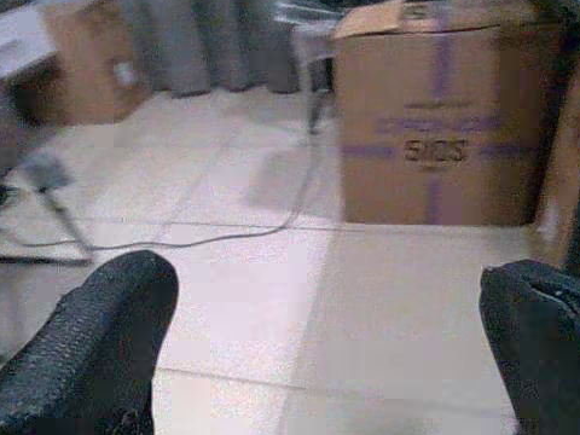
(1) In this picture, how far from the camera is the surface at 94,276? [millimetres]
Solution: 82mm
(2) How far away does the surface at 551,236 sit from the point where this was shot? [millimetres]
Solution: 999mm
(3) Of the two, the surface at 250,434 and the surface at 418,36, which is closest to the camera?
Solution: the surface at 250,434
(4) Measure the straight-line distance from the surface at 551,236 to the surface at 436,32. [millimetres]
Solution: 500mm
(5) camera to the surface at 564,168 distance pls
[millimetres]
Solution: 956mm
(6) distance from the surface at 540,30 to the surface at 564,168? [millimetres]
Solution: 301mm
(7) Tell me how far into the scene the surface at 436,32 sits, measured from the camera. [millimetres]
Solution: 1092mm
